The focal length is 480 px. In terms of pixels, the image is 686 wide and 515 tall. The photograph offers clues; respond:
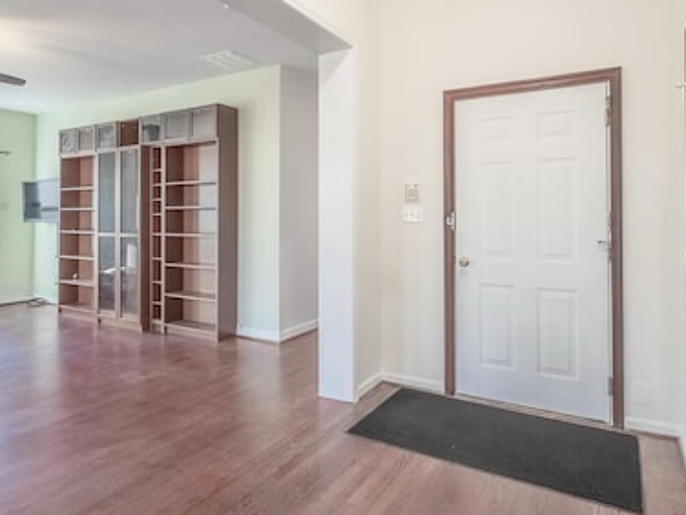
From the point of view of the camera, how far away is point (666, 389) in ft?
9.20

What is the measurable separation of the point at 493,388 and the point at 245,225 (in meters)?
3.01

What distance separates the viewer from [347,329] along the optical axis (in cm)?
323

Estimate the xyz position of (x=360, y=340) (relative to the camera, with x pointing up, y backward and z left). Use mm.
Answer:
(-538, -3320, -108)

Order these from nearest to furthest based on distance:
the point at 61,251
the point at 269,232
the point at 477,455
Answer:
the point at 477,455 → the point at 269,232 → the point at 61,251

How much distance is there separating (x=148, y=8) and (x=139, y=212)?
100 inches

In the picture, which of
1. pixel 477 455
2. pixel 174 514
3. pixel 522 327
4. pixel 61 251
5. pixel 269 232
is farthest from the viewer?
pixel 61 251

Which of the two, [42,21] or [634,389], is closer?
[634,389]

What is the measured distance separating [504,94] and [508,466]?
2101mm

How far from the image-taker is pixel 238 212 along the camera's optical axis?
513cm

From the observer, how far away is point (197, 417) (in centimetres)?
308

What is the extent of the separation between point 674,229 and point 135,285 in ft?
16.4

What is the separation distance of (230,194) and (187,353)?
64.8 inches

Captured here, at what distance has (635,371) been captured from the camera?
2.85 m

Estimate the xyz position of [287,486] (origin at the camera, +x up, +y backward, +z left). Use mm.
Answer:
(-1037, -2333, 264)

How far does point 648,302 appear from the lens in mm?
2769

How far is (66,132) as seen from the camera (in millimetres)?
5912

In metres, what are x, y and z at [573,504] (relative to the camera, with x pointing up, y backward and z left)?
(-1.03, -2.22, -0.98)

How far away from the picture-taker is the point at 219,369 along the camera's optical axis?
4.02 metres

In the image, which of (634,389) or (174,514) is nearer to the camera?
(174,514)

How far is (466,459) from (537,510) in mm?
435

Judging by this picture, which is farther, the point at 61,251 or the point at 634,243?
the point at 61,251

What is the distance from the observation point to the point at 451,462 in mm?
2544
